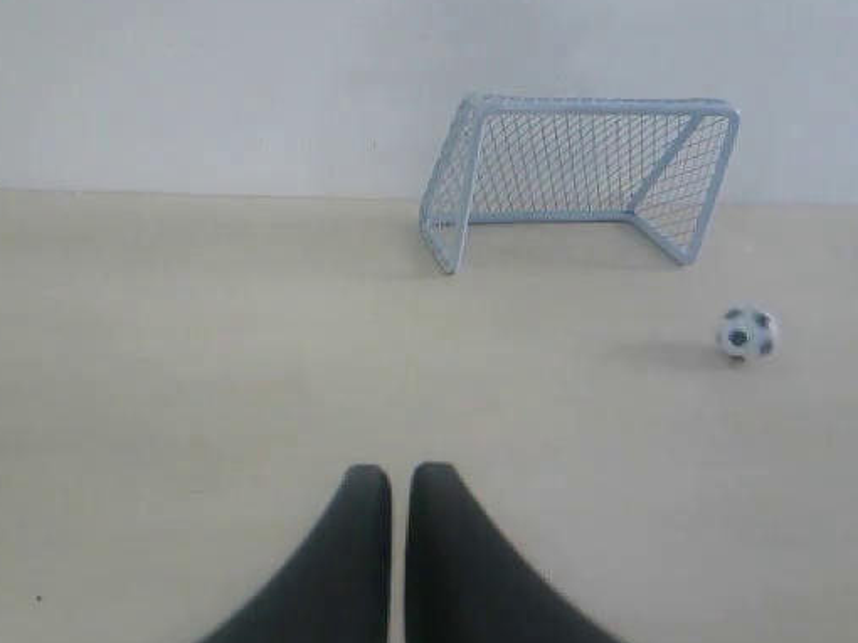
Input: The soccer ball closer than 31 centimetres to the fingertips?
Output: no
